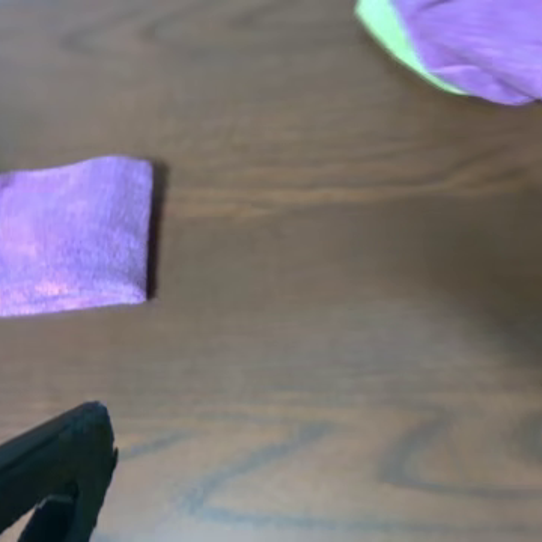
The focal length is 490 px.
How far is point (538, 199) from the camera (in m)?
0.41
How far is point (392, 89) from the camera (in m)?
0.47
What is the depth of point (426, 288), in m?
0.39
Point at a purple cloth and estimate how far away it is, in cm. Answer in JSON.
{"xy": [51, 247], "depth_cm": 37.1}
